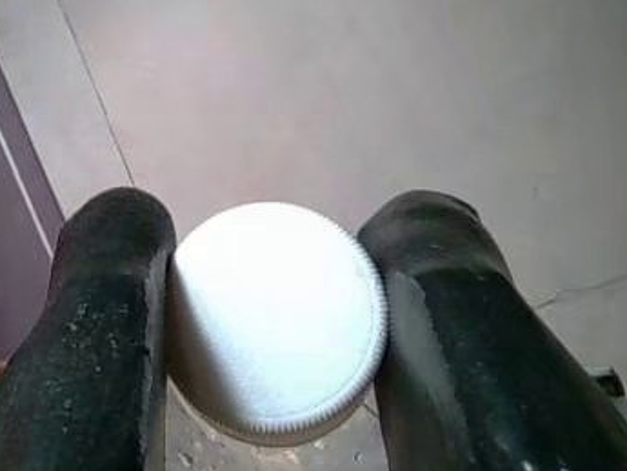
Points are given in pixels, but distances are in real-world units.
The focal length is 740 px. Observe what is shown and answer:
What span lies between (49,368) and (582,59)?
2.069 feet

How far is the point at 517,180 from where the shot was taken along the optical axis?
0.635 metres

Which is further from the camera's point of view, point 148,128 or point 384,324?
point 148,128

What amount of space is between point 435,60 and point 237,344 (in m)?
0.588

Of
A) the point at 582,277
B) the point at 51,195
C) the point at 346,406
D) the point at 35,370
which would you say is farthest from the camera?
the point at 51,195

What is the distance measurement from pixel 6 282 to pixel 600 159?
57.6 centimetres

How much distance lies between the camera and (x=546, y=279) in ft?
2.091

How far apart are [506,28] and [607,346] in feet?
0.887

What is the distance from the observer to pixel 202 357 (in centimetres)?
8.4

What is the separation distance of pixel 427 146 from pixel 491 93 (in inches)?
2.61

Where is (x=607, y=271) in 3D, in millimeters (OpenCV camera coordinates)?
(233, 28, 632)

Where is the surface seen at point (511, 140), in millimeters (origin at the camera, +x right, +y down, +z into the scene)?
(161, -79, 633)

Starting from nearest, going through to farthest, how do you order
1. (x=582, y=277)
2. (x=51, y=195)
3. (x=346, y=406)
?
1. (x=346, y=406)
2. (x=582, y=277)
3. (x=51, y=195)

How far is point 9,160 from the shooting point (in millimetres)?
740

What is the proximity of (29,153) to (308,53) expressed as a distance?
0.308 meters

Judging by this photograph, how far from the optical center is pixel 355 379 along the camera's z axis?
8.2cm

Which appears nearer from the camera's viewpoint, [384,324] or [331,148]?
[384,324]

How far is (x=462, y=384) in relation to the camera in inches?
2.58

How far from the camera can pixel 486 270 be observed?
0.078 m

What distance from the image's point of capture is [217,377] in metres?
0.082

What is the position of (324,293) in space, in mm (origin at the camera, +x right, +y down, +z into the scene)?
(1, 7, 86)

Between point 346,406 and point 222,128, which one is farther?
point 222,128

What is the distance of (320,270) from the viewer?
0.286 ft
